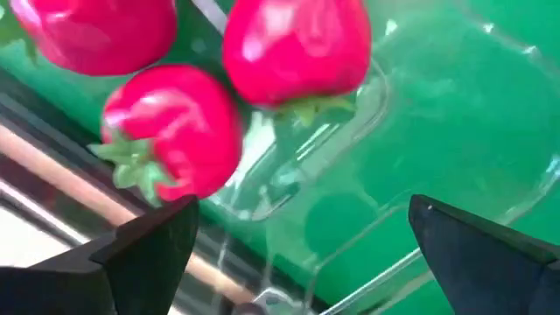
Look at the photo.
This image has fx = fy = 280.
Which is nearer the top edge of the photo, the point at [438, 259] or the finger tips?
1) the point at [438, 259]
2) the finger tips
2
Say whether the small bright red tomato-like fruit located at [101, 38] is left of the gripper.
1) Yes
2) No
1
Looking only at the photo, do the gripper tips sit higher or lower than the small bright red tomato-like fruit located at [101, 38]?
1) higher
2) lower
2
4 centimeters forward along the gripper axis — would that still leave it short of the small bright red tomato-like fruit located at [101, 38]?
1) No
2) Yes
1
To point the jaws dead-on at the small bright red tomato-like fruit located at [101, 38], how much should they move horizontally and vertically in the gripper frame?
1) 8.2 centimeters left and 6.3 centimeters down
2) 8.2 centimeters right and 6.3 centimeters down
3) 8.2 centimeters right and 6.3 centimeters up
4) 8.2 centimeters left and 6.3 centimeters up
4
